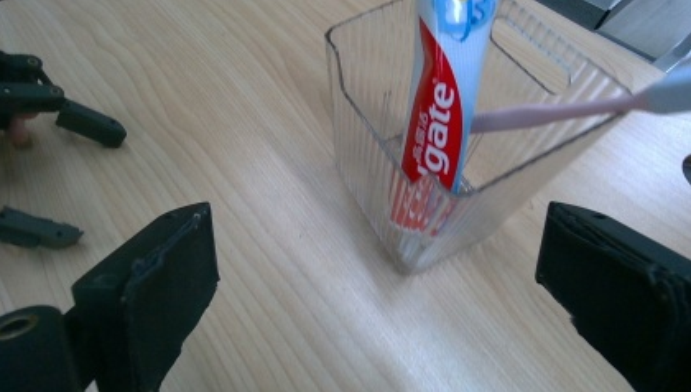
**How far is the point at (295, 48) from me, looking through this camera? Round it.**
around 13in

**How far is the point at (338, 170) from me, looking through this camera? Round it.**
around 10in

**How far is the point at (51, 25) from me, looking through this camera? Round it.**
around 13in

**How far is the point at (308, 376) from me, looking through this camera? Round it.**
around 8in

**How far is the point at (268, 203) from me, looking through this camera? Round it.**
around 10in

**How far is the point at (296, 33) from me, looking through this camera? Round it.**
around 13in

